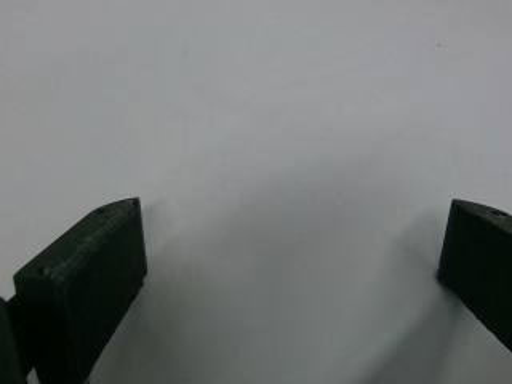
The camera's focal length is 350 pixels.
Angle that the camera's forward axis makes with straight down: 27°
